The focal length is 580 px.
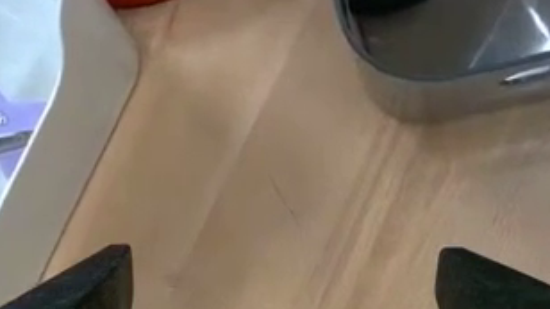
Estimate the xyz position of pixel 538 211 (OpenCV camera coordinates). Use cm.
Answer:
(9.7, 2.1, 21.8)

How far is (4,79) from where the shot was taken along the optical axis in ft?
0.86

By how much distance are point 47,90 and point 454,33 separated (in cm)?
17.6

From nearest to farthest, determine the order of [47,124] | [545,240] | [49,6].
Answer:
[47,124], [545,240], [49,6]

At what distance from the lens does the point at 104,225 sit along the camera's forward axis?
24.5 cm

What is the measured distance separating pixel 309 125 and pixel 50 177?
104 millimetres

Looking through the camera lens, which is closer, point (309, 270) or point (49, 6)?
point (309, 270)

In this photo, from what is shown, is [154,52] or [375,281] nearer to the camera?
[375,281]

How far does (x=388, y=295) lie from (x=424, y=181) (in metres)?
0.05

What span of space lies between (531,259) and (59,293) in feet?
0.61

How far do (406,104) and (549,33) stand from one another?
60mm

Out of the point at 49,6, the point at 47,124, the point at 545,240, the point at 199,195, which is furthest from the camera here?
the point at 49,6

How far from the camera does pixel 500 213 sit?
22.1 cm

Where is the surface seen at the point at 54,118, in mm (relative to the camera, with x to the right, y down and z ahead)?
(-78, -12, 199)

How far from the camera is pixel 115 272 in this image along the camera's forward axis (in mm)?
91

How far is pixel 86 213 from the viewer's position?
24.7 centimetres

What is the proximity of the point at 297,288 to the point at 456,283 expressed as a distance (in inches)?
5.20

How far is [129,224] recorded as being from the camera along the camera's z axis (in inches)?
9.58

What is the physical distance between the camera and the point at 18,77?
26.1 centimetres

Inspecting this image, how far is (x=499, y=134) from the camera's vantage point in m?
0.23

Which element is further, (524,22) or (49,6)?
(49,6)

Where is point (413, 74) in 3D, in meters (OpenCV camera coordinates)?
(0.054, -0.031, 0.233)

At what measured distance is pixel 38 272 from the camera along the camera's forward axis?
24.0 cm
